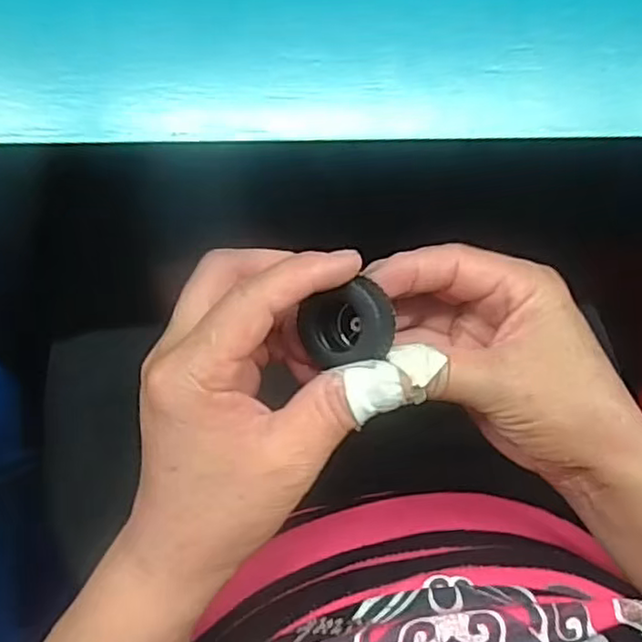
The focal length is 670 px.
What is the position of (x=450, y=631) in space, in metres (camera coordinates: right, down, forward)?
(0.050, 0.118, 0.241)

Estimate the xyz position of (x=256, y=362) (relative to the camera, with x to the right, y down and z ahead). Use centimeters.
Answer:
(-2.6, 1.9, 28.6)

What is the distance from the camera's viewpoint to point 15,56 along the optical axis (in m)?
0.258

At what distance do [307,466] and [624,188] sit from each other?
50.4 cm

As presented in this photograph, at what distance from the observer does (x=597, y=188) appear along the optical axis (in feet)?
2.077

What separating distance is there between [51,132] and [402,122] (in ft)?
0.429

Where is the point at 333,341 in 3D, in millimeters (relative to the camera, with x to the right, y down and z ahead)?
(6, 9, 272)

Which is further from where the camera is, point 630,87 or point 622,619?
point 630,87

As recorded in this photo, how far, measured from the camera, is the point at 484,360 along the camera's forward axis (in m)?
0.262

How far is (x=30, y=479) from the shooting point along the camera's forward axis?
43.8cm

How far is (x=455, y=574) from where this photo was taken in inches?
11.02

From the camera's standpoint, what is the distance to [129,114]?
10.18 inches

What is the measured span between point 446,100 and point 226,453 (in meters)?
0.161

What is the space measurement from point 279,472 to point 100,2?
187mm

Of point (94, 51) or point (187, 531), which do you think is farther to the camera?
point (94, 51)

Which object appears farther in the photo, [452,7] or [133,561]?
[452,7]

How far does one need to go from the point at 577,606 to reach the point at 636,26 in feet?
0.779

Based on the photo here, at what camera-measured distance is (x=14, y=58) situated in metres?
0.258

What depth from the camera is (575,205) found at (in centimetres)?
65.0

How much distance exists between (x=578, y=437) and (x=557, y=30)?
165mm

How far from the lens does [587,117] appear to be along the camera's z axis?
10.63 inches
